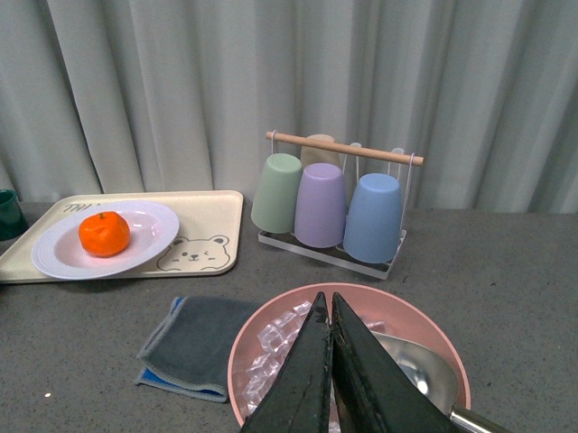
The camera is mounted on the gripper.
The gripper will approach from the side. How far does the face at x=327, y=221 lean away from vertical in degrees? ~3 deg.
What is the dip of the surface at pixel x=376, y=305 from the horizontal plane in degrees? ~81 deg.
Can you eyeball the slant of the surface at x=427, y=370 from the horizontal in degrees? ~32 deg.
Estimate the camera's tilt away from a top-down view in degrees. ~60 deg.
